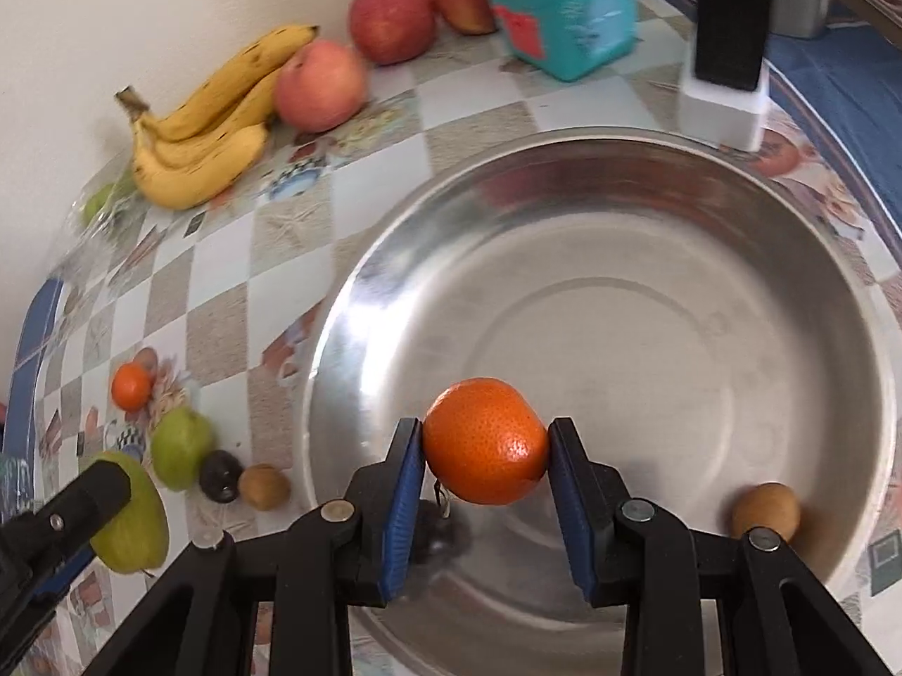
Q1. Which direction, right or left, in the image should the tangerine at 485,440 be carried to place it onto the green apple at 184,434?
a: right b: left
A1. b

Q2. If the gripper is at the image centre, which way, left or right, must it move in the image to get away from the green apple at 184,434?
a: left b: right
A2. b

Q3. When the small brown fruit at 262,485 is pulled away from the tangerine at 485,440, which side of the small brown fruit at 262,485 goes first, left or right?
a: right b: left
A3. b

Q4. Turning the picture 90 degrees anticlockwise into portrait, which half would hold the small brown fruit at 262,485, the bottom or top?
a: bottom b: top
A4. a

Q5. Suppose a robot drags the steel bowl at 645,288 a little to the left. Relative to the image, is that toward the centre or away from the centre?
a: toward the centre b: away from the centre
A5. a

